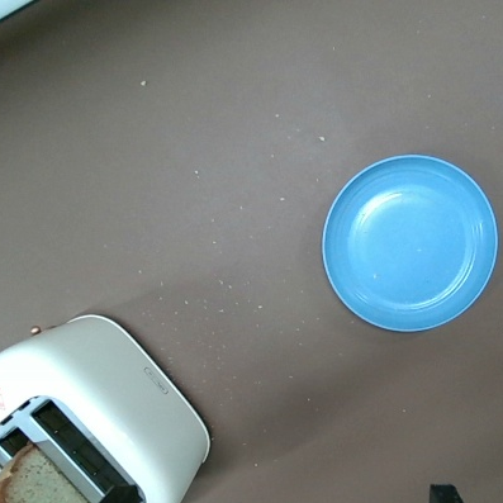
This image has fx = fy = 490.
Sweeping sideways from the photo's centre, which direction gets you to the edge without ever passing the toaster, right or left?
Right.
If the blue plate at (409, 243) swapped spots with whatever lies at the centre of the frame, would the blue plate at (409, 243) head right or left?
Left.
